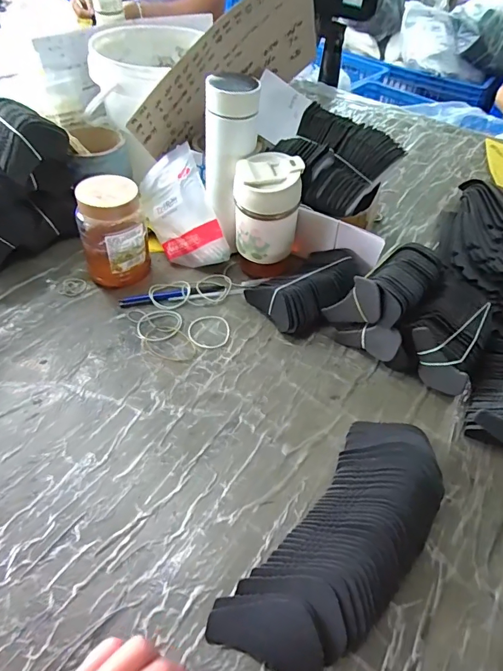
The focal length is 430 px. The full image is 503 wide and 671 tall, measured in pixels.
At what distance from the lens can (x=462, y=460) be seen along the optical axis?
1.459 feet

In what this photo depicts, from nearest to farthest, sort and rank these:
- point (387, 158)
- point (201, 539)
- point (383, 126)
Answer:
point (201, 539), point (387, 158), point (383, 126)

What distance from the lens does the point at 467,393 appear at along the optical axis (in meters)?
0.497

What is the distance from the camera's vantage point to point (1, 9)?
1421 millimetres

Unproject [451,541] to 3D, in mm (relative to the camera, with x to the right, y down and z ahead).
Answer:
(182, 188, 389)

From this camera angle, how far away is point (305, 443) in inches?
17.55

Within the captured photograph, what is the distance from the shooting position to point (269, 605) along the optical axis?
327 millimetres

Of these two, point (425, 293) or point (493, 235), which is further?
point (493, 235)

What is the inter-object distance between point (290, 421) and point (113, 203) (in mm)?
332

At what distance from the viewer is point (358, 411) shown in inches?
18.79

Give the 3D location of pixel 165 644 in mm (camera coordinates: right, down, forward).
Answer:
(-65, 233, 321)

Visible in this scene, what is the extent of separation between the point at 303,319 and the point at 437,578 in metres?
0.291

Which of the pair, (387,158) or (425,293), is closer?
(425,293)

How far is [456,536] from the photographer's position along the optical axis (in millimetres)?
392

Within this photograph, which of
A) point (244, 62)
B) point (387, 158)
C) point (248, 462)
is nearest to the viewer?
point (248, 462)

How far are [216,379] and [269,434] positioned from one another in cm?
9.1

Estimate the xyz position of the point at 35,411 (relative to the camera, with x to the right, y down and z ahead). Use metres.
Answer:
(-0.226, 0.080, 0.446)

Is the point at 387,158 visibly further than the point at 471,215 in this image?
No

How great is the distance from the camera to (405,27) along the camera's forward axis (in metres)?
2.261

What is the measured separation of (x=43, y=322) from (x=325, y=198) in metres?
0.398

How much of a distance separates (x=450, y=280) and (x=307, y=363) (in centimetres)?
20.8

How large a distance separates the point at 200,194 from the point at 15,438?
383 mm

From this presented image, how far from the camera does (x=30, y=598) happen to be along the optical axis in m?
0.334
